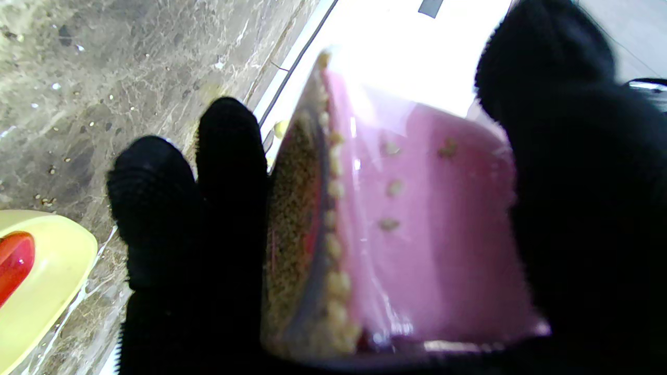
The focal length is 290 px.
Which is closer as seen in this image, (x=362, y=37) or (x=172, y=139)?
(x=172, y=139)

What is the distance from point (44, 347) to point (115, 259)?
0.090m

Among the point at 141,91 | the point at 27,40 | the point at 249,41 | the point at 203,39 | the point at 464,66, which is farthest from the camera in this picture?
the point at 464,66

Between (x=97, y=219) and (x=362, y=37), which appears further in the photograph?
(x=362, y=37)

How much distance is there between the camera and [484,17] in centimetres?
57.9

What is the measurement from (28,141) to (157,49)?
0.104 meters

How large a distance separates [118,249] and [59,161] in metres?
0.157

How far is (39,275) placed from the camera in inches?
6.56

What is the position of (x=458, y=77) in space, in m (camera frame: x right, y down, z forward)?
(0.259, -0.209, 0.545)

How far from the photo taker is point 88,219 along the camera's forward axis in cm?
23.1

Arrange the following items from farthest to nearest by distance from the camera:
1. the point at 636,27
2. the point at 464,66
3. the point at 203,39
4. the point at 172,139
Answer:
1. the point at 636,27
2. the point at 464,66
3. the point at 172,139
4. the point at 203,39

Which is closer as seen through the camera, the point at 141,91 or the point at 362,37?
the point at 141,91

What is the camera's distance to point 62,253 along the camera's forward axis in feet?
0.559

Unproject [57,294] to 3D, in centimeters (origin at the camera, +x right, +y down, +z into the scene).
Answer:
(-16.1, 6.6, 16.9)

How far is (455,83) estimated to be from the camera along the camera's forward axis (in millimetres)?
541

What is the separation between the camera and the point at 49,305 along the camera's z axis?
0.167 m

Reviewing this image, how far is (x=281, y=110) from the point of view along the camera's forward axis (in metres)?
0.537

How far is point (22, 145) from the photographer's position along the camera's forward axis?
14.9 cm

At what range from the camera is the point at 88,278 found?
27.0 cm

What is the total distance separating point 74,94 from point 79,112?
14mm

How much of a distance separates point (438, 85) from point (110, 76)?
517 mm

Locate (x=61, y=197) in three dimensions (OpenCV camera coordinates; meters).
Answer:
(-0.179, 0.008, 0.192)

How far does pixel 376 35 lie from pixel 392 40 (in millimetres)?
34
